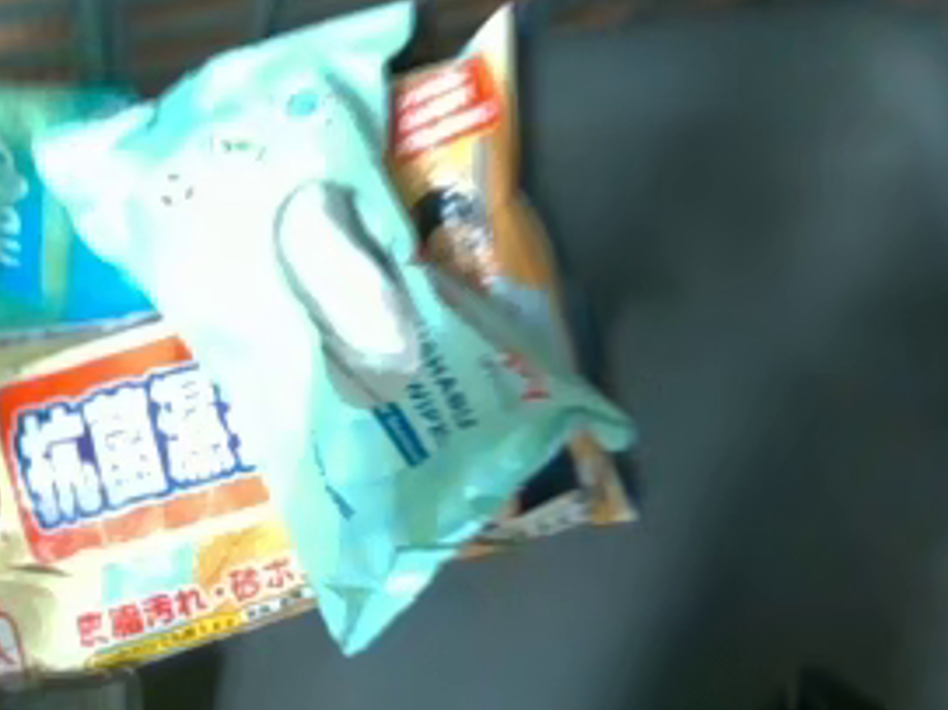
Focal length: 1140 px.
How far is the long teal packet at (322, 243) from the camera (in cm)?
23.8
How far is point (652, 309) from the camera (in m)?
0.319
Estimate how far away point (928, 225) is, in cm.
33.9
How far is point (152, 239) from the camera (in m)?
0.236
